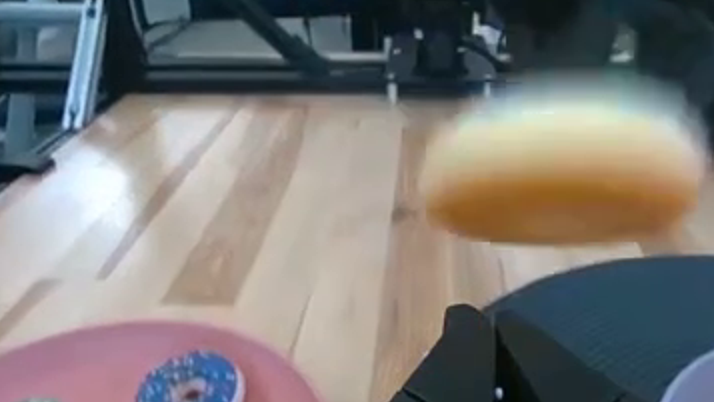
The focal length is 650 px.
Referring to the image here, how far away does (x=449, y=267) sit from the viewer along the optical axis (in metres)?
0.417

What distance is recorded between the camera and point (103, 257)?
453 millimetres

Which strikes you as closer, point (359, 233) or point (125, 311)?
point (125, 311)

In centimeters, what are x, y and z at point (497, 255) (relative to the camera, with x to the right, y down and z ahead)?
(9.4, 3.6, 42.8)

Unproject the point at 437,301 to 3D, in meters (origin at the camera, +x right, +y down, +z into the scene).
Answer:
(0.048, 0.060, 0.386)

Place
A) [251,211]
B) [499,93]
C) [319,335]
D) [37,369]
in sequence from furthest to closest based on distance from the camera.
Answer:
1. [499,93]
2. [251,211]
3. [319,335]
4. [37,369]

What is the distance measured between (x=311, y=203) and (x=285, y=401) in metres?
0.230

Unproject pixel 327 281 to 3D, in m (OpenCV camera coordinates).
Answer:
(-0.018, 0.050, 0.411)

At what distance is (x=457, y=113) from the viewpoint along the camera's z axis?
67.7 centimetres

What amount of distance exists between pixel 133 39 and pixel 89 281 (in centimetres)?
39.9

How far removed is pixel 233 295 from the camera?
403 millimetres

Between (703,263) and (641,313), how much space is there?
75 mm

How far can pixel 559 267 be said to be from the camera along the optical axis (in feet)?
1.347

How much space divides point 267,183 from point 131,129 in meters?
0.200

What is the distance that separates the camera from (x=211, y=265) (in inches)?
17.14

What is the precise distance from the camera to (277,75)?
0.758 meters

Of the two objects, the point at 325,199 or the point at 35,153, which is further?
the point at 35,153

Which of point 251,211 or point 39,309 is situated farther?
point 251,211

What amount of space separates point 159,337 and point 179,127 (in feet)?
1.233

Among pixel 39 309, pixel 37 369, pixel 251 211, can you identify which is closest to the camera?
pixel 37 369

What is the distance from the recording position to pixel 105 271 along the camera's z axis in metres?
0.437

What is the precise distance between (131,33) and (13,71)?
0.530ft

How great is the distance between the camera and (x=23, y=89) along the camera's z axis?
781mm
